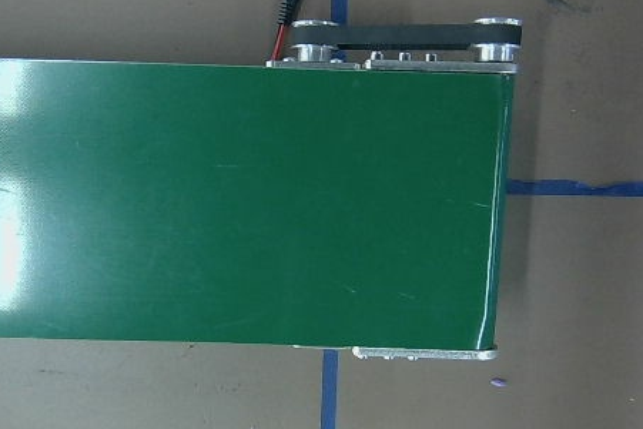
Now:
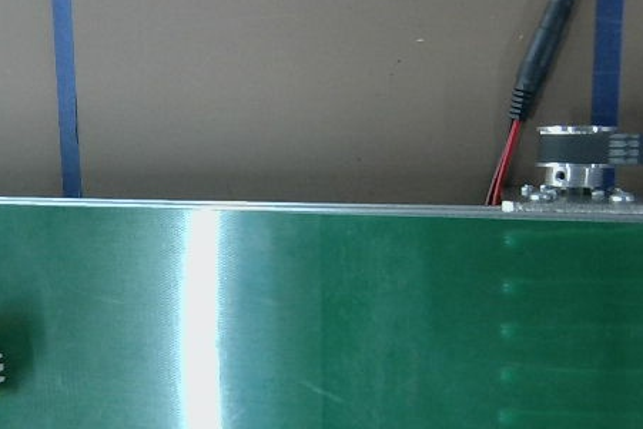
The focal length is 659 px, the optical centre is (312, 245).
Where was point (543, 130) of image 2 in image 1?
[295, 24]
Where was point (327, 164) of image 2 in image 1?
[153, 51]
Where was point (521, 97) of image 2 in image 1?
[285, 8]
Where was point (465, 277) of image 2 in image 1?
[243, 108]
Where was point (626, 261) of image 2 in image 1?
[337, 97]
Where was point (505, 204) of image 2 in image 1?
[267, 63]
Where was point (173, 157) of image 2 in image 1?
[32, 42]
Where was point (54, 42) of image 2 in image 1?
out of view
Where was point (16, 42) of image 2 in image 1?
out of view
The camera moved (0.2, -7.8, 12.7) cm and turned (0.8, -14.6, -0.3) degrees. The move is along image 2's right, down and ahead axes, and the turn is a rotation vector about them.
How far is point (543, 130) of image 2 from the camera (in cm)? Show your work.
Match in image 1: (295, 24)
Lens distortion: small
Corrected for the turn = (295, 24) rotated by (-0.8, 14.6, 0.3) degrees = (466, 29)
Shift in y = 29 - 130 = -101 px
Pixels from centre = 29 - 245 = -216 px
Depth = (focal length * move down - pixels from centre * move ahead) / shift = (659 * (-7.8) - (-216) * 12.7) / (-101) = (-5140.2 - (-2743.2)) / (-101) = -2397 / (-101) = 23.7 cm
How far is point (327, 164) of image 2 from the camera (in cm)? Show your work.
Match in image 1: (153, 51)
Lens distortion: small
Corrected for the turn = (153, 51) rotated by (-0.8, 14.6, 0.3) degrees = (325, 66)
Shift in y = 66 - 164 = -98 px
Pixels from centre = 66 - 245 = -179 px
Depth = (focal length * move down - pixels from centre * move ahead) / shift = (659 * (-7.8) - (-179) * 12.7) / (-98) = (-5140.2 - (-2273.3)) / (-98) = -2866.9 / (-98) = 29.3 cm
